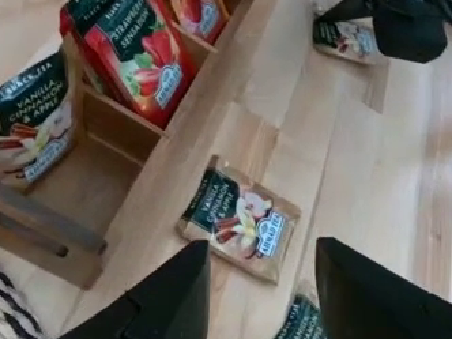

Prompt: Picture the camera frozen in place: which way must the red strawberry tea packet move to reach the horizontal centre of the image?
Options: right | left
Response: right

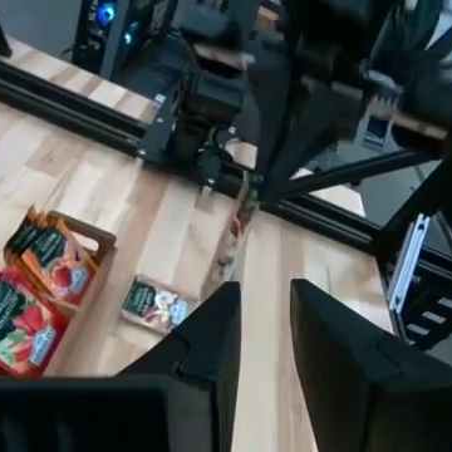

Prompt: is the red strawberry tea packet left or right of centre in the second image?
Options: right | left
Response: left

